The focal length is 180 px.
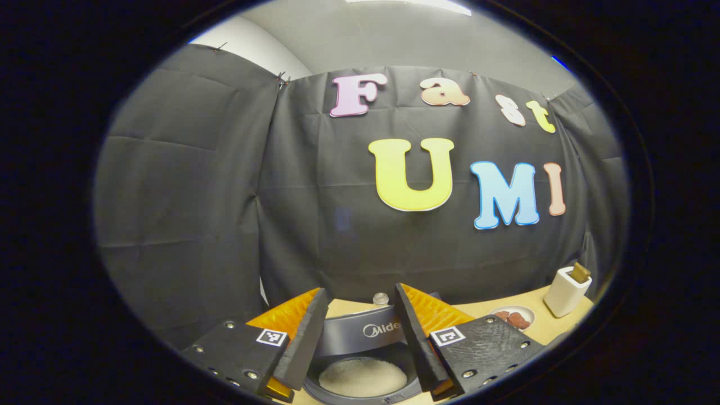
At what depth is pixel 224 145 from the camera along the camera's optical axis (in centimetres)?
58.7

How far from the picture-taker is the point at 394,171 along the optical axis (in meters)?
0.696

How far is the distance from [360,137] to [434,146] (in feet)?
1.077

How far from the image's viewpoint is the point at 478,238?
0.612 meters

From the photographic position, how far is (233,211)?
2.087ft

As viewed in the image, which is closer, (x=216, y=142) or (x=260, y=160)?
(x=216, y=142)

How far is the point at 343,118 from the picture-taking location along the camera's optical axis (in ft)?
2.574

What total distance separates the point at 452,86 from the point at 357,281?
4.059 ft

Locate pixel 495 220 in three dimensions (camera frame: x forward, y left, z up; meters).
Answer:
(0.602, -0.572, -0.075)

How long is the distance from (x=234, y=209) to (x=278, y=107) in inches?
28.57

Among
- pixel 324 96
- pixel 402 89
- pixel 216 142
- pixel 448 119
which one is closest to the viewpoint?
pixel 216 142

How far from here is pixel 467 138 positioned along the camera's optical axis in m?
0.655

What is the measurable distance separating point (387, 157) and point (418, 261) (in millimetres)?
495

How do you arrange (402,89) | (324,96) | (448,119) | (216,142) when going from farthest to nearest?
(324,96)
(402,89)
(448,119)
(216,142)

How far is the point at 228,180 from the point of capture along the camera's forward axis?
61.8 cm

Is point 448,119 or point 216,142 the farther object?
point 448,119

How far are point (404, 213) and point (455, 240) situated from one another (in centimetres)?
24.9

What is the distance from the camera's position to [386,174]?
70.1 cm

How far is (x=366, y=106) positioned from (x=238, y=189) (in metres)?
0.759

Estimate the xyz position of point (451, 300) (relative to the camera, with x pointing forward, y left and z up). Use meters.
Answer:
(0.603, -0.400, -0.475)

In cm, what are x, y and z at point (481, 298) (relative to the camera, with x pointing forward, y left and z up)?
(57.0, -55.4, -48.9)

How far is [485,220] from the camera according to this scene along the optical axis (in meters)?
0.614
